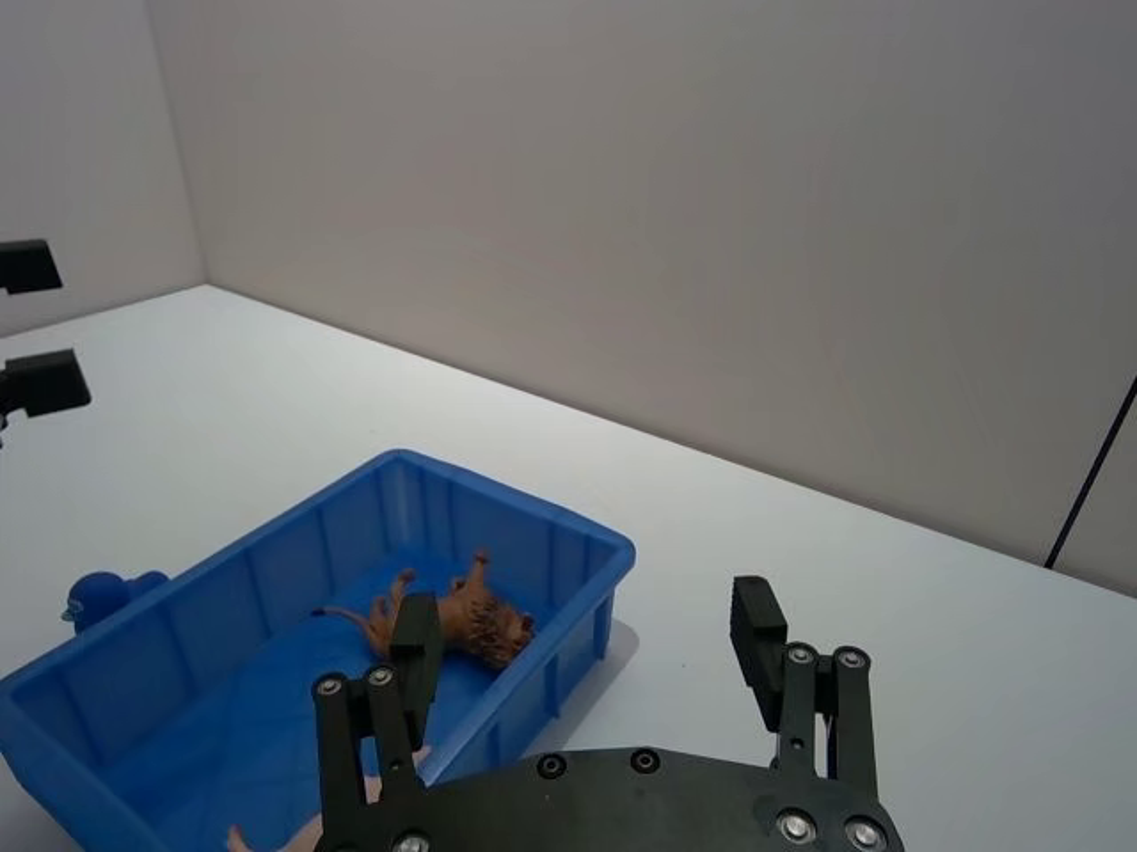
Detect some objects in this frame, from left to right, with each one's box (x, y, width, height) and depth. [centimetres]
blue plastic bin: [0, 451, 634, 401]; 34.4 cm
blue bird toy: [62, 572, 107, 62]; 37.1 cm
brown lion figurine: [314, 552, 221, 117]; 37.4 cm

